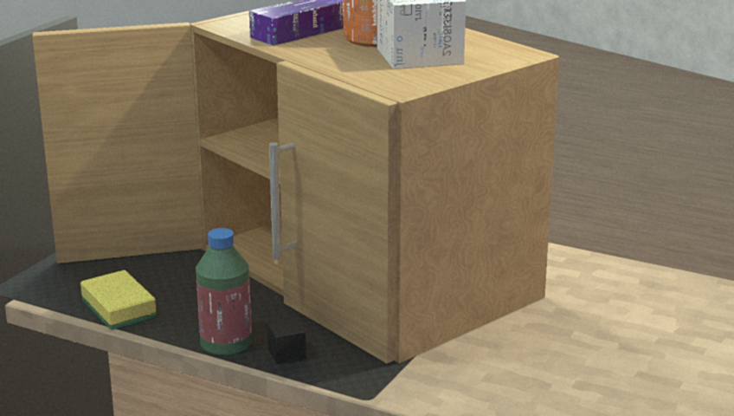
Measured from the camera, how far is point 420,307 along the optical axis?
5.123 feet

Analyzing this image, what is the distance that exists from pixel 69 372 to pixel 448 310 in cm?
96.5

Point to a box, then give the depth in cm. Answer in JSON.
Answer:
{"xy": [295, 20], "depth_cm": 164.5}

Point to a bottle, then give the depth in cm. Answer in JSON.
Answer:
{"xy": [223, 296], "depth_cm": 155.5}

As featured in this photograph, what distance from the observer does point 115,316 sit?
5.377 ft

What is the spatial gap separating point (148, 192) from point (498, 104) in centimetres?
53.5

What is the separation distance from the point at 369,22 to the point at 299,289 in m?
0.349

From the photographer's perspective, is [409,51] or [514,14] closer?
[409,51]

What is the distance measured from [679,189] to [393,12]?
2.508 meters

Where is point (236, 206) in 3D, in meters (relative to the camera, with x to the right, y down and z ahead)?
(-0.186, -0.002, 1.864)

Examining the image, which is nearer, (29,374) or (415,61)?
(415,61)

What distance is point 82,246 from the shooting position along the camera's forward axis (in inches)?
71.26

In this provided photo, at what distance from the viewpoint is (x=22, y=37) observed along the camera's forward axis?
6.699ft

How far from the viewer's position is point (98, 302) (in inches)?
65.37

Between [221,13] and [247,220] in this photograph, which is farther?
[221,13]

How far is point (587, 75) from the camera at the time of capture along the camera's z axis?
484.3cm

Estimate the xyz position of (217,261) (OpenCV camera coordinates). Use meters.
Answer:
(-0.177, 0.063, 1.549)

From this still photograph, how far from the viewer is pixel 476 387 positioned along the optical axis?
4.982 ft

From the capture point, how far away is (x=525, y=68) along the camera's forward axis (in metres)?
1.554
